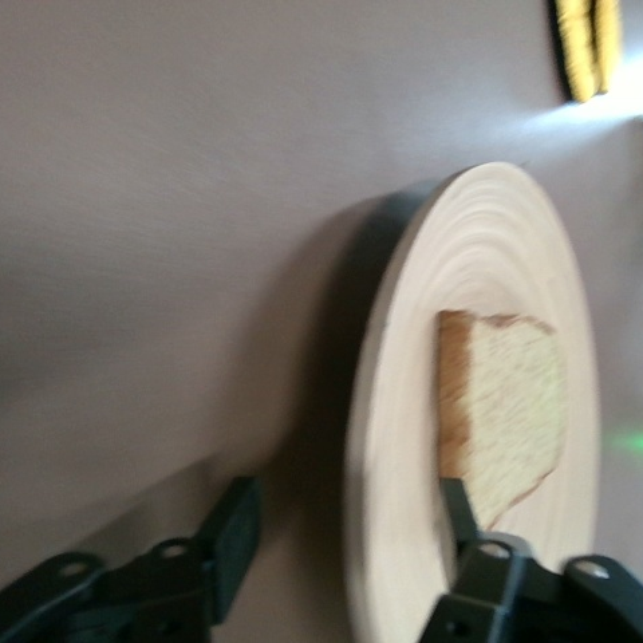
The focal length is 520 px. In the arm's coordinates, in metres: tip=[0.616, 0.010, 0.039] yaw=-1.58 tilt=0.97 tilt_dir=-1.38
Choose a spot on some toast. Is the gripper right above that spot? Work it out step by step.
Toast: pixel (512, 402)
Going straight down, the gripper lands at: (260, 505)
Error right in the picture ≈ 0.157 m
Error up in the picture ≈ 0.027 m
Picture right, in the arm's axes = (cos(yaw), sin(yaw)) = (cos(-1.58), sin(-1.58)) = (-0.009, -1.000)
Picture up, in the arm's axes = (-sin(yaw), cos(yaw)) = (1.000, -0.009)
Move = error right × picture right + error up × picture up = 0.157 × (-0.009, -1.000) + 0.027 × (1.000, -0.009) = (0.026, -0.157) m
New position = tip + move = (0.616, 0.010) + (0.026, -0.157) = (0.642, -0.147) m
Length of the move = √(0.026² + (-0.157)²) = 0.159 m
Lined up (within 0.02 m)? 0.159 ≥ 0.02, so no
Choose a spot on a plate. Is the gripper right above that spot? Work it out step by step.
Plate: pixel (484, 241)
Going straight down, the gripper lands at: (260, 505)
Error right in the picture ≈ 0.130 m
Error up in the picture ≈ 0.116 m
Picture right, in the arm's axes = (cos(yaw), sin(yaw)) = (cos(-1.58), sin(-1.58)) = (-0.009, -1.000)
Picture up, in the arm's axes = (-sin(yaw), cos(yaw)) = (1.000, -0.009)
Move = error right × picture right + error up × picture up = 0.130 × (-0.009, -1.000) + 0.116 × (1.000, -0.009) = (0.115, -0.131) m
New position = tip + move = (0.616, 0.010) + (0.115, -0.131) = (0.731, -0.121) m
Length of the move = √(0.115² + (-0.131)²) = 0.174 m
Lined up (within 0.02 m)? 0.174 ≥ 0.02, so no
